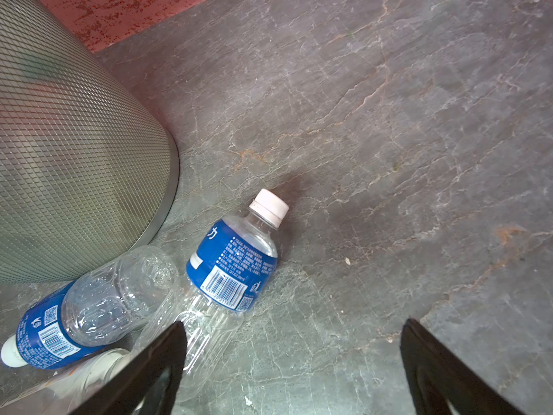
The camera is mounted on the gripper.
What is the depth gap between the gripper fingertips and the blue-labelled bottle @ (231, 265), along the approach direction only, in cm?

It's 7.3 cm.

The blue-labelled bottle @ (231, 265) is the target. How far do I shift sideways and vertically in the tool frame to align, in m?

Move the gripper 0.042 m to the left and 0.030 m down.

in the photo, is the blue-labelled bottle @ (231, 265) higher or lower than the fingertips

The blue-labelled bottle @ (231, 265) is higher in the photo.

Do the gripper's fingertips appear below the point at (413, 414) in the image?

No.

